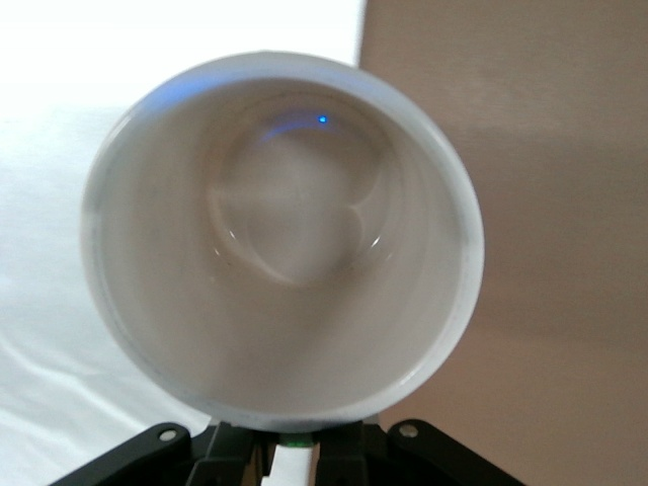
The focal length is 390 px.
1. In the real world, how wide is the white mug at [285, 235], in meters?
0.106 m.
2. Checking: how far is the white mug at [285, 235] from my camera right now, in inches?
7.3 in.
